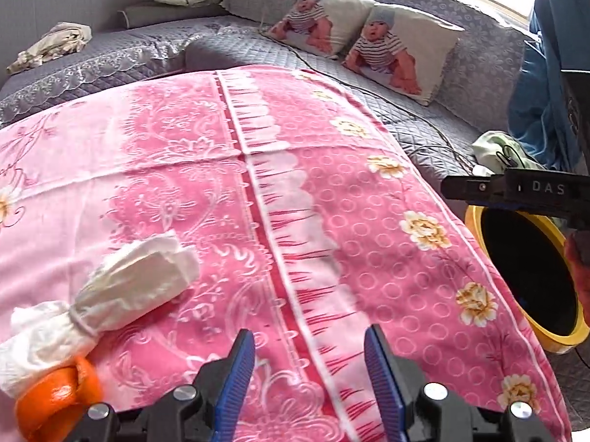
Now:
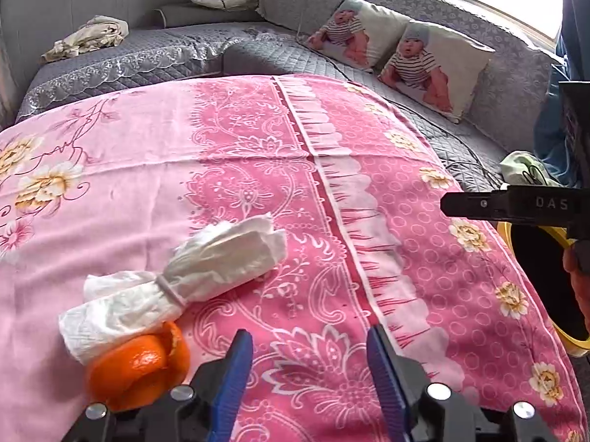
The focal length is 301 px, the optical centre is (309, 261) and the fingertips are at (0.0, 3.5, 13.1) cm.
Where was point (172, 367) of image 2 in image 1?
[82, 403]
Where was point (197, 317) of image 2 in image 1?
[114, 346]
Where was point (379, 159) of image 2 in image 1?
[320, 151]
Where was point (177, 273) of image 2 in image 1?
[85, 303]
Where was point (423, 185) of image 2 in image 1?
[370, 175]
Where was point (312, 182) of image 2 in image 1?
[240, 184]
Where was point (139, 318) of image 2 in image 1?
[53, 352]
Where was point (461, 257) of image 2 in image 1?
[413, 257]
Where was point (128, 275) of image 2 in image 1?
[48, 306]
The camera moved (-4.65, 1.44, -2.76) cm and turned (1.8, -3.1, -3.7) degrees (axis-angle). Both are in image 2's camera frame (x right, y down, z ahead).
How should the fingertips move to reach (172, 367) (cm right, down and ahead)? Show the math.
Same point in image 1: (82, 403)
Lens distortion: too large to triangulate
Depth ~ 14.8 cm
Right of the camera ~ -7.7 cm
Down from the camera ~ 6.0 cm
Offset = (right, down, depth) - fingertips = (-7.7, 6.0, 14.8) - (0.0, 3.5, 13.1) = (-7.7, 2.5, 1.7) cm
Between the fingers? no
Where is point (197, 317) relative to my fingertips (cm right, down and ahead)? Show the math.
Same point in image 1: (114, 346)
Lens distortion: too large to triangulate
Depth ~ 19.4 cm
Right of the camera ~ -7.7 cm
Down from the camera ~ 3.9 cm
Offset = (right, down, depth) - fingertips = (-7.7, 3.9, 19.4) - (0.0, 3.5, 13.1) = (-7.7, 0.4, 6.3) cm
Between the fingers? no
